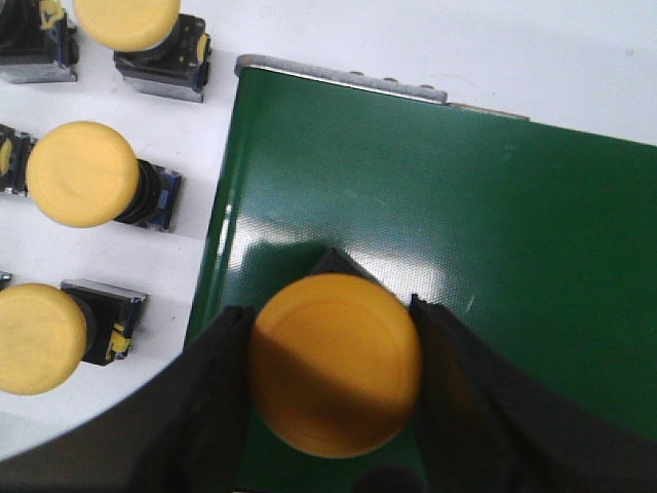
Operator: Distance of the yellow button located at (334, 349) from the lens? Tell me briefly.
Robot: The distance from the camera to the yellow button located at (334, 349) is 4.3 inches.
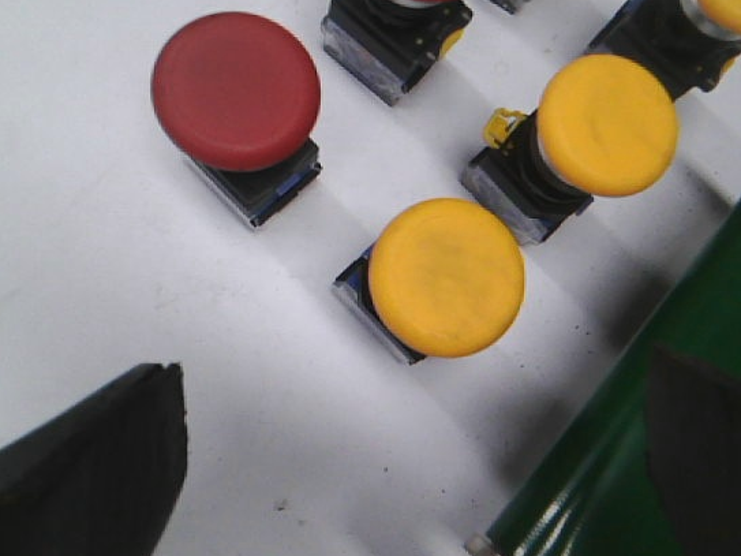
Operator: Distance of the yellow button located at (445, 267) from the lens? Tell me briefly.
Robot: The distance from the camera to the yellow button located at (445, 267) is 6.2 inches.
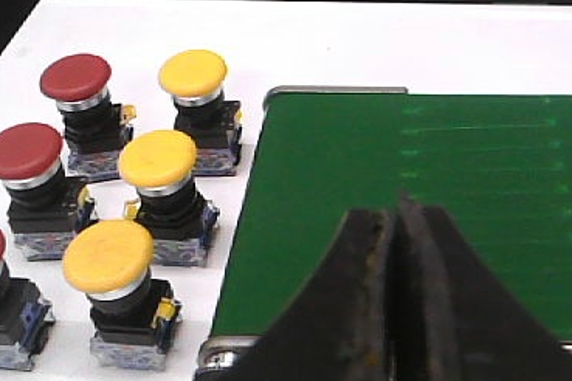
Operator: Distance of the yellow button located at (107, 256) from the lens? Tell me briefly.
Robot: The distance from the camera to the yellow button located at (107, 256) is 13.2 inches.
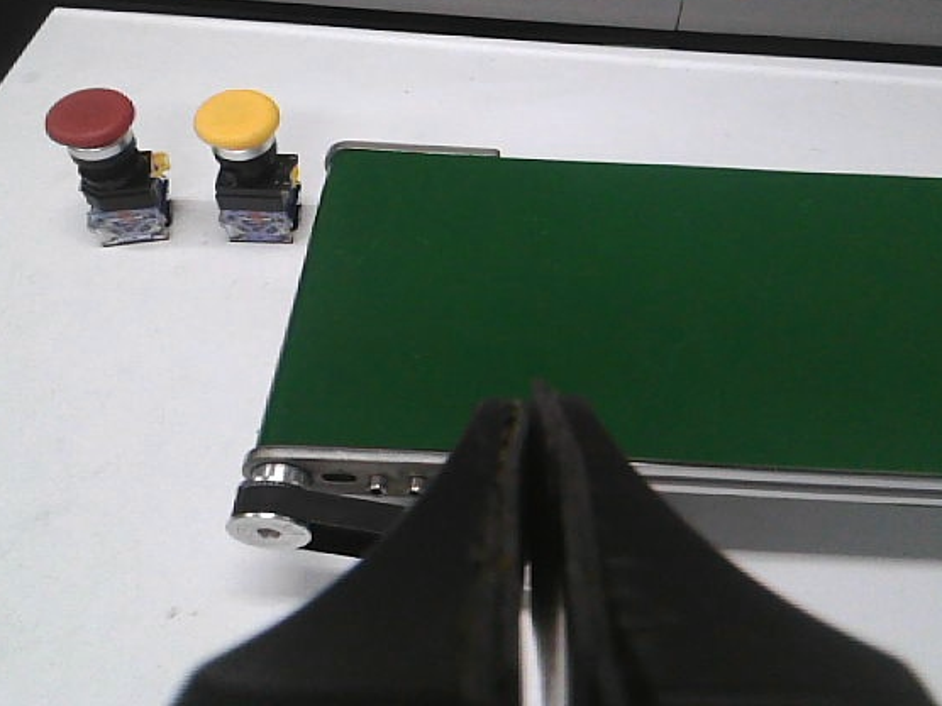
Operator: Distance of the yellow button located at (236, 121) from the lens? Tell me briefly.
Robot: The distance from the camera to the yellow button located at (236, 121) is 15.1 inches.
